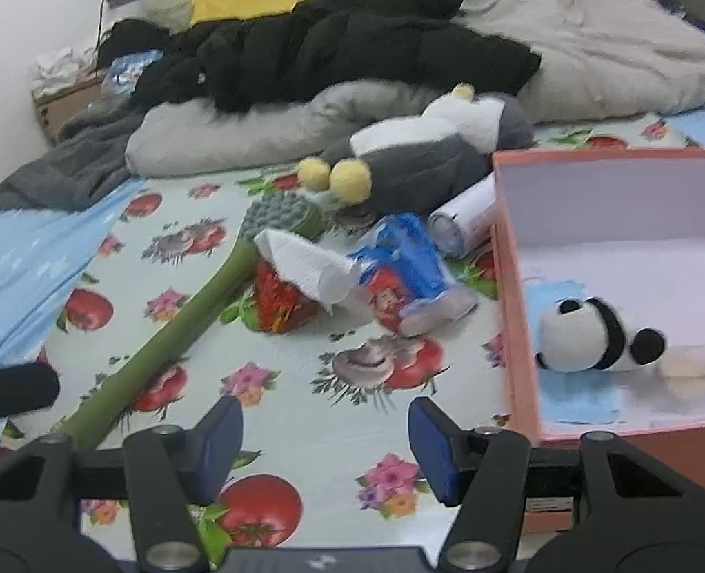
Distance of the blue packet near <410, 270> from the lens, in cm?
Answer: Maybe 49.8 centimeters.
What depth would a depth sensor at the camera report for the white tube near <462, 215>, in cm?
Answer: About 54.3 centimeters.
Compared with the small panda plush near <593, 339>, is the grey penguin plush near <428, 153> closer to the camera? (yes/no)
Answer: no
